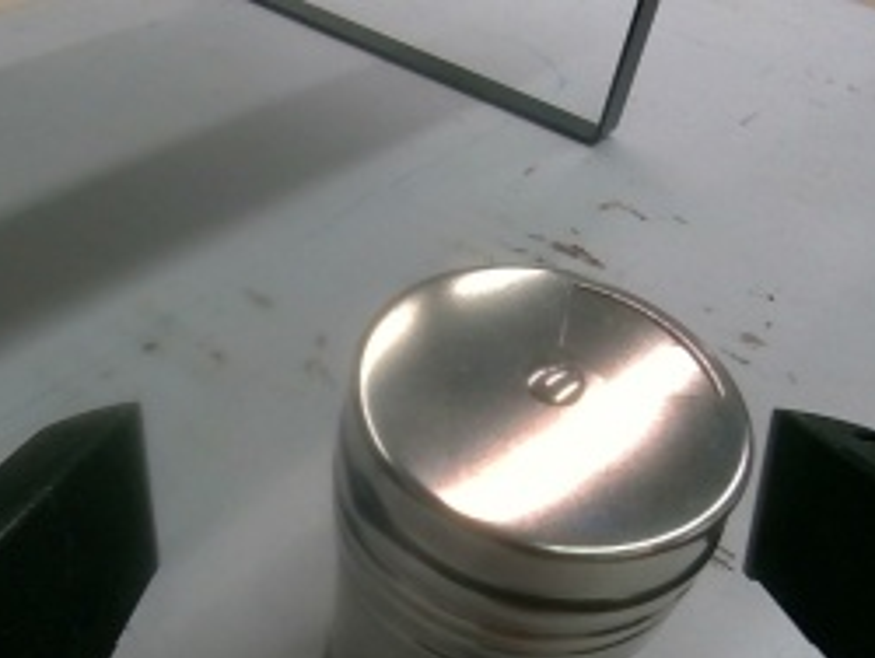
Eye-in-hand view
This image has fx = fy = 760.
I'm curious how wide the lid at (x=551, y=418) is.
The lid at (x=551, y=418): about 3.8cm.

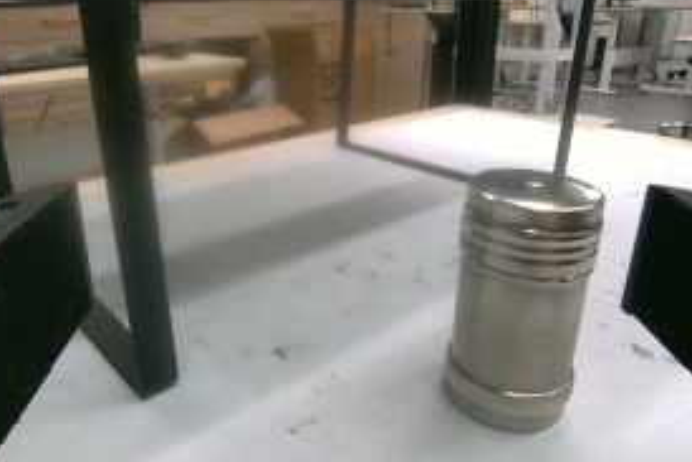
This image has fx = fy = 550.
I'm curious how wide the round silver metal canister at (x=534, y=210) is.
The round silver metal canister at (x=534, y=210): about 3.6cm.

